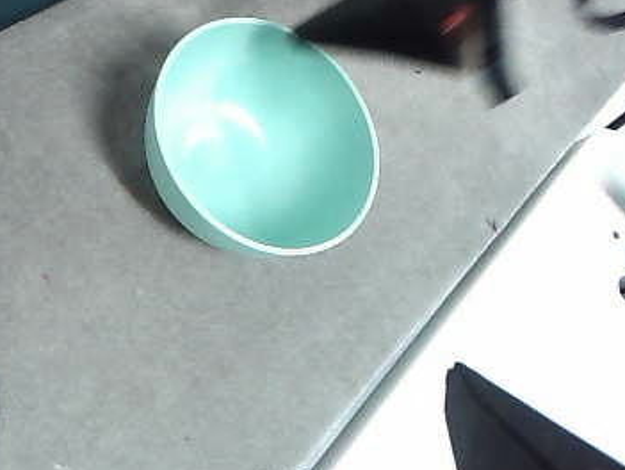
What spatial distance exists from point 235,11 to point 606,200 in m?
0.283

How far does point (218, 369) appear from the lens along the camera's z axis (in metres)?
0.387

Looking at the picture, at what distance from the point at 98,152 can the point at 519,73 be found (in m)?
0.314

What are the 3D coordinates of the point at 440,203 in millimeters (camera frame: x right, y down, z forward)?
(76, -19, 495)

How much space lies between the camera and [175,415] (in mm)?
369

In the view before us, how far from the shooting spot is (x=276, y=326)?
0.412 meters

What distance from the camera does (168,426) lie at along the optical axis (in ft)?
1.201

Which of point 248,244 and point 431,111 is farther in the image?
point 431,111

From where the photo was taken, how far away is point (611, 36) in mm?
640

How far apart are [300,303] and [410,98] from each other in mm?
164

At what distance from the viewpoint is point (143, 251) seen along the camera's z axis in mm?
385

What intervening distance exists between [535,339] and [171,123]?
0.249 m

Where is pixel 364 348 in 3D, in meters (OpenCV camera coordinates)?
(0.027, 0.059, 0.435)

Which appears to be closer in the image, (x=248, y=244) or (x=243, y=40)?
(x=248, y=244)

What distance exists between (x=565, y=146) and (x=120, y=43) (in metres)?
0.316

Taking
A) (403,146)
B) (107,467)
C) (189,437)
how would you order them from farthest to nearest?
(403,146) → (189,437) → (107,467)

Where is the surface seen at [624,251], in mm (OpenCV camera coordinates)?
(203, 10, 561)

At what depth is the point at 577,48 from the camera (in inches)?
24.15

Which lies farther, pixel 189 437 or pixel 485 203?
pixel 485 203

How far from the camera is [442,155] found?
20.03 inches

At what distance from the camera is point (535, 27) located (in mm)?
595

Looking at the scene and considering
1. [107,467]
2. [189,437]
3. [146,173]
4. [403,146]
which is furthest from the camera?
[403,146]

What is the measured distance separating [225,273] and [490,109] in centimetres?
23.5
